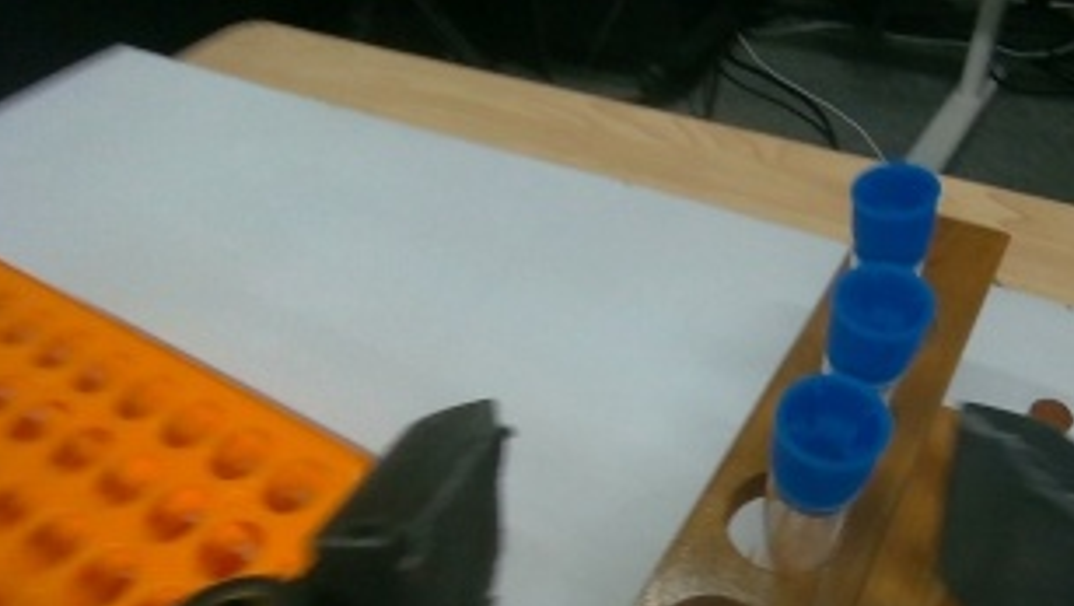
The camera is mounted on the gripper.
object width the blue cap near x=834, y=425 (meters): 0.014
